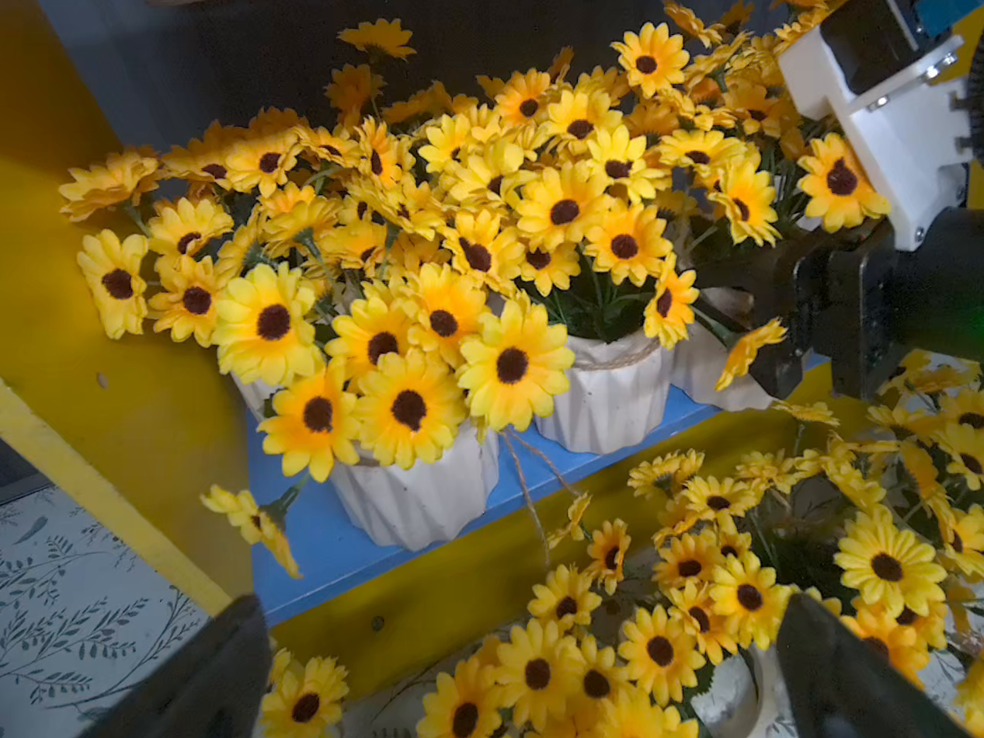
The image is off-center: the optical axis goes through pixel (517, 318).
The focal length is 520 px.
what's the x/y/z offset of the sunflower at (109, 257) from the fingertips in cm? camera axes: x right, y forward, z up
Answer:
-15.9, 10.7, 7.4
